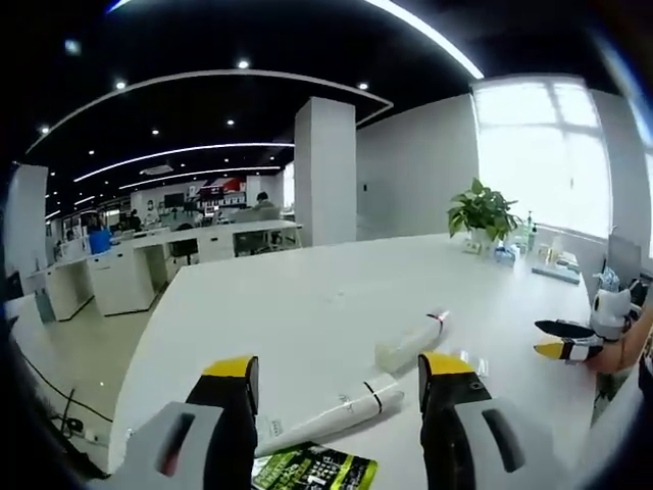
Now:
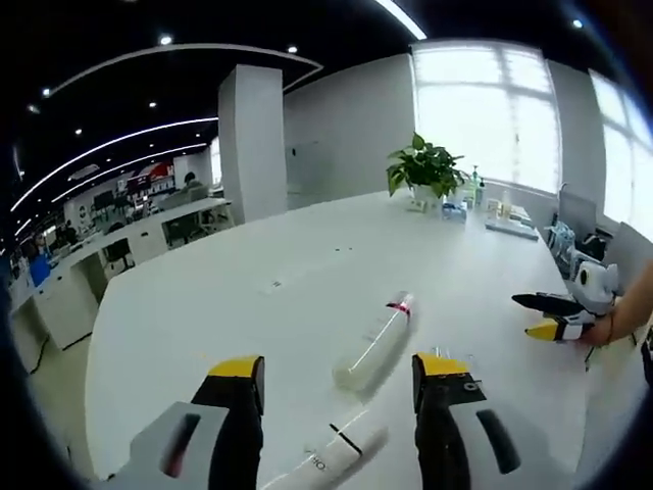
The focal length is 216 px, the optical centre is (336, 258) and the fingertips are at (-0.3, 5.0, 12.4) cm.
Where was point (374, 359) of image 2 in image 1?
[410, 351]
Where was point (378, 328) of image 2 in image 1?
[417, 327]
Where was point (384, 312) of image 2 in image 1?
[424, 319]
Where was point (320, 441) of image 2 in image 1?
[353, 395]
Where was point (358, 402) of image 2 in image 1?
[390, 376]
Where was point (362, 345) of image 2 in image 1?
[403, 337]
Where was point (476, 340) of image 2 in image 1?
[495, 353]
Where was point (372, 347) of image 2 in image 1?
[411, 340]
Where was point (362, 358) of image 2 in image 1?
[400, 343]
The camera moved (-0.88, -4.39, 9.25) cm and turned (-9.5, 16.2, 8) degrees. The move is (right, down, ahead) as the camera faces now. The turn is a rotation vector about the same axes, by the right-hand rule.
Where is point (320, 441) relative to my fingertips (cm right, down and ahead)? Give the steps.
Same point in image 1: (353, 395)
Lens distortion: too large to triangulate
Depth by eye ≈ 15.1 cm
Right of the camera ≈ -1.4 cm
Down from the camera ≈ 17.5 cm
From the fingertips = (right, down, depth) − fingertips = (-1.4, 17.5, 15.1) − (-0.3, 5.0, 12.4) = (-1.1, 12.5, 2.7) cm
Would closing now pinch that exact spot? no
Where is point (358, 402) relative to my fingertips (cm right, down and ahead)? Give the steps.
Same point in image 1: (390, 376)
Lens distortion: too large to triangulate
Depth by eye ≈ 19.2 cm
Right of the camera ≈ 2.4 cm
Down from the camera ≈ 15.4 cm
From the fingertips = (right, down, depth) − fingertips = (2.4, 15.4, 19.2) − (-0.3, 5.0, 12.4) = (2.7, 10.4, 6.8) cm
Would closing now pinch that exact spot? no
